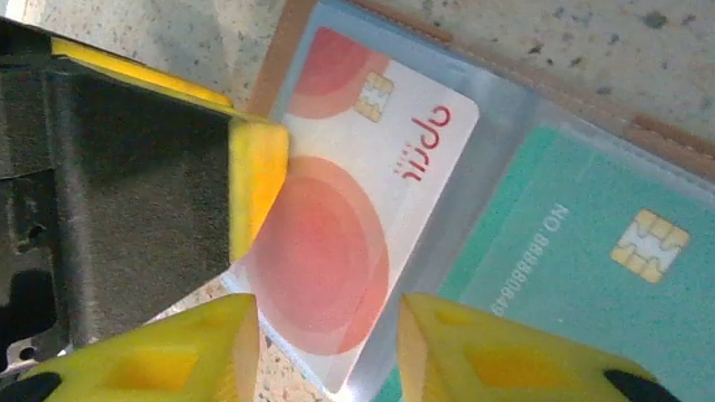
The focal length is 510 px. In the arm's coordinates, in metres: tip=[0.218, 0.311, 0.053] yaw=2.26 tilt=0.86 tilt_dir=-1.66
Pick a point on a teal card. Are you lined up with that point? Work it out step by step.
Teal card: at (593, 268)
Where the gripper would land, going straight down: (419, 289)
Offset right in the picture ≈ 0.038 m
Offset up in the picture ≈ 0.008 m
Picture right, in the arm's axes = (cos(yaw), sin(yaw)) = (cos(2.26), sin(2.26)) = (-0.636, 0.772)
Picture up, in the arm's axes = (-sin(yaw), cos(yaw)) = (-0.772, -0.636)
Move = offset right × picture right + offset up × picture up = 0.038 × (-0.636, 0.772) + 0.008 × (-0.772, -0.636) = (-0.030, 0.024) m
Target = tip + move = (0.218, 0.311) + (-0.030, 0.024) = (0.188, 0.335) m
Length of the move = √((-0.030)² + 0.024²) = 0.038 m
Lined up (within 0.02 m)? 0.038 ≥ 0.02, so no
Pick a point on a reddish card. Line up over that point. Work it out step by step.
Reddish card: at (345, 203)
Where the gripper would land, going straight down: (419, 289)
Offset right in the picture ≈ -0.020 m
Offset up in the picture ≈ 0.019 m
Picture right, in the arm's axes = (cos(yaw), sin(yaw)) = (cos(2.26), sin(2.26)) = (-0.636, 0.772)
Picture up, in the arm's axes = (-sin(yaw), cos(yaw)) = (-0.772, -0.636)
Move = offset right × picture right + offset up × picture up = -0.020 × (-0.636, 0.772) + 0.019 × (-0.772, -0.636) = (-0.002, -0.028) m
Target = tip + move = (0.218, 0.311) + (-0.002, -0.028) = (0.216, 0.283) m
Length of the move = √((-0.002)² + (-0.028)²) = 0.028 m
Lined up before the move (within 0.02 m)? 0.028 ≥ 0.02, so no
